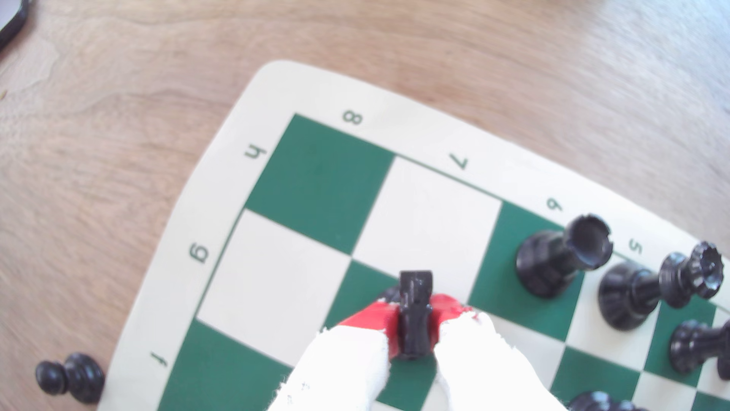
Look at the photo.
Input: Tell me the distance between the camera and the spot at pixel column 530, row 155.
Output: 15.7 cm.
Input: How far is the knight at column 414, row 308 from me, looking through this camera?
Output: 11.3 cm.
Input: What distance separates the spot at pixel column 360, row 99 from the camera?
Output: 15.8 cm.
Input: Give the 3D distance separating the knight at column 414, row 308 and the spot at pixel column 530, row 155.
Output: 7.6 cm.
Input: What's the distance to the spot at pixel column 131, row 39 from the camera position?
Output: 16.1 cm.
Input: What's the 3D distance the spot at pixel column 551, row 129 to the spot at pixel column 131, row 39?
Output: 17.6 cm.
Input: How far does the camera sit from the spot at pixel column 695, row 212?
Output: 15.8 cm.
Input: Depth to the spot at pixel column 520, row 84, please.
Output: 16.6 cm.
